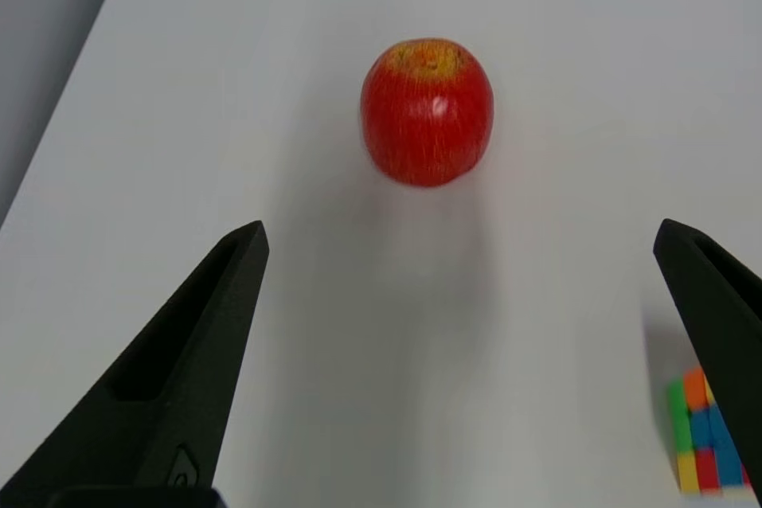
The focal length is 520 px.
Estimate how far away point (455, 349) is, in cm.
27.7
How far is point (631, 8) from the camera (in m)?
0.404
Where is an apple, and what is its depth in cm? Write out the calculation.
Position in the image: (427, 92)
Edges: (426, 38), (426, 186)
Apparent size = 186 - 38 = 148 px
Physical size: about 8.1 cm
Distance from the camera = focal length * physical size / apparent size = 520 * 8.1 / 148 = 28.5 cm
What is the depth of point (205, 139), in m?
0.336
